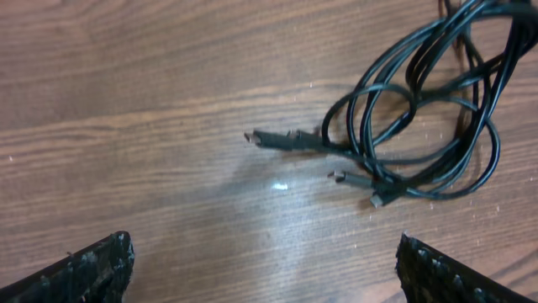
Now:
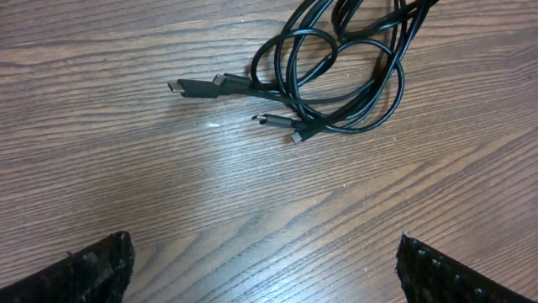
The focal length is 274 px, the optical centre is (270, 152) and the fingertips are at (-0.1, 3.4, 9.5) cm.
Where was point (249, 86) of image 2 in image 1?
[321, 144]
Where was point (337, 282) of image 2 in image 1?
out of view
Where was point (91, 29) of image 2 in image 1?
[173, 97]
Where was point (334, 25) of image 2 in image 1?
[409, 84]
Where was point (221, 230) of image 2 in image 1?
out of view
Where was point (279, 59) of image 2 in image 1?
[352, 118]
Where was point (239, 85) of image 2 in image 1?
[312, 142]
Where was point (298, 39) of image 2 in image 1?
[372, 95]
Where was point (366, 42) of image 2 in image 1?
[446, 99]
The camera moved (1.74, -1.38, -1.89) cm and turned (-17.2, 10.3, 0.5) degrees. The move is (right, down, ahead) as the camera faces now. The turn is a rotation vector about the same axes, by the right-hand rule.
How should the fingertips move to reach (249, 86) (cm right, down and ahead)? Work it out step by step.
Same point in image 1: (321, 144)
Lens distortion: small
Without the rotation = (321, 144) rotated by (17.2, -10.3, -0.5) degrees = (272, 59)
Parallax in y = 59 - 86 = -27 px
Pixels from centre = 59 - 152 = -93 px
Depth = (focal length × move down - pixels from centre × move ahead) / parallax = (274 × (-1.38) - (-93) × (-1.89)) / (-27) = (-378.12 - 175.77) / (-27) = -553.89 / (-27) = 20.5 cm
Right of the camera = (x - centre x) × depth / focal length = (249 - 270) × 20.5 / 274 = -1.6 cm
Down from the camera = (y - centre y) × depth / focal length = (86 - 152) × 20.5 / 274 = -4.9 cm
Offset = (right, down, depth) - fingertips = (-1.6, -4.9, 20.5) - (-0.1, 3.4, 9.5) = (-1.5, -8.3, 11.0) cm
Between the fingers? no
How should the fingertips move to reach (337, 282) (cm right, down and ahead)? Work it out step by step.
Same point in image 1: out of view, so can't triangulate
Depth ≈ 25.2 cm
Right of the camera = (x - centre x) × depth / focal length = (337 - 270) × 25.2 / 274 = 6.2 cm
Down from the camera = (y - centre y) × depth / focal length = (282 - 152) × 25.2 / 274 = 12.0 cm
Offset = (right, down, depth) - fingertips = (6.2, 12.0, 25.2) - (-0.1, 3.4, 9.5) = (6.3, 8.6, 15.7) cm
Between the fingers? no
